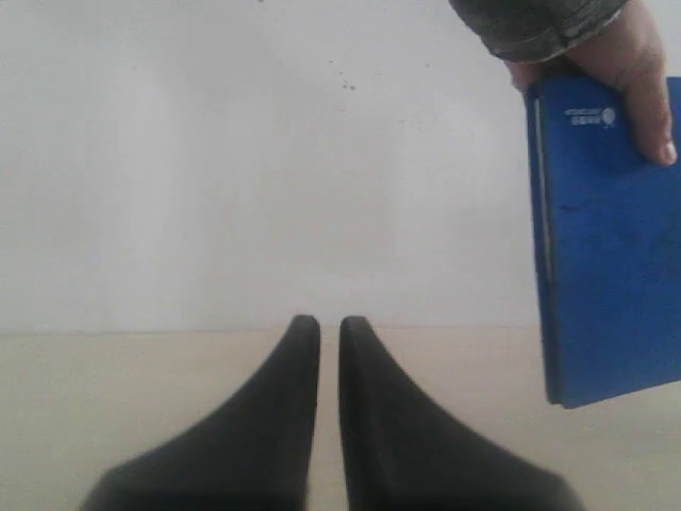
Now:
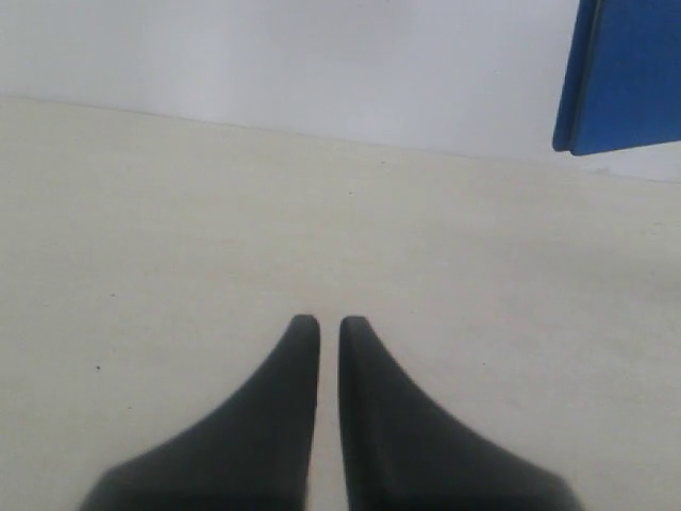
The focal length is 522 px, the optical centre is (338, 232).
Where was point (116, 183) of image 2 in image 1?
[90, 411]
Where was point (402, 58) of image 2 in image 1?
[355, 249]
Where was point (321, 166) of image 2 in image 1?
hidden
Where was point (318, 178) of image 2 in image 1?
hidden
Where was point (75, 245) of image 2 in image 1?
[47, 488]
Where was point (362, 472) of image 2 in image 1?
on the gripper
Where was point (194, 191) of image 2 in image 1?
[168, 406]
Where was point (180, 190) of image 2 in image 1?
[154, 407]
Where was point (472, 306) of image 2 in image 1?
hidden
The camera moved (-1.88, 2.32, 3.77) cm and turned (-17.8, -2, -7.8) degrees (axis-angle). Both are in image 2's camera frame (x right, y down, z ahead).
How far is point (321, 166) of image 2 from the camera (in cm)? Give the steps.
Match in image 1: hidden, so can't triangulate
Estimated depth ≈ 62.7 cm
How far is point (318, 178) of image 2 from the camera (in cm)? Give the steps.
Match in image 1: hidden, so can't triangulate
Estimated depth ≈ 60.0 cm
